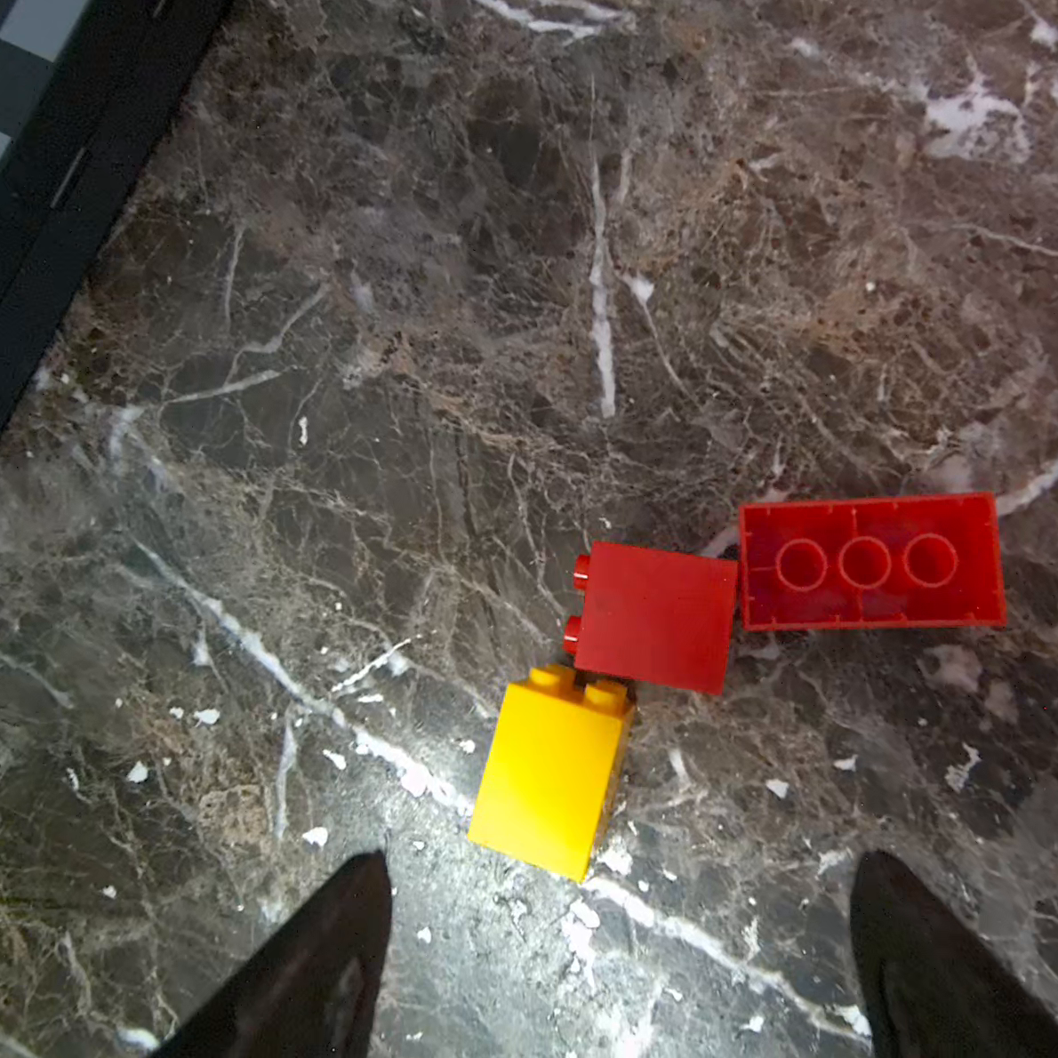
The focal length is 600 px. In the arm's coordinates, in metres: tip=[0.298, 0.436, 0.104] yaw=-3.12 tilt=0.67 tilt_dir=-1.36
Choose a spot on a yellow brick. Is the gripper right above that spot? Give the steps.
Yellow brick: at (554, 763)
Spot straight below the gripper: (659, 779)
Gap right in the image ~ -0.025 m
Gap up in the image ~ 0.009 m
Image right, in the arm's axes = (cos(yaw), sin(yaw)) = (cos(-3.12), sin(-3.12)) = (-1.000, -0.022)
Image up, in the arm's axes = (-sin(yaw), cos(yaw)) = (0.022, -1.000)
Move = gap right * image right + gap up * image up = -0.025 * (-1.000, -0.022) + 0.009 * (0.022, -1.000) = (0.025, -0.008) m
Target = tip + move = (0.298, 0.436) + (0.025, -0.008) = (0.323, 0.428) m
Length of the move = sqrt(0.025**2 + (-0.008)**2) = 0.026 m
Lined up (within 0.02 m)? 0.026 >= 0.02, so no
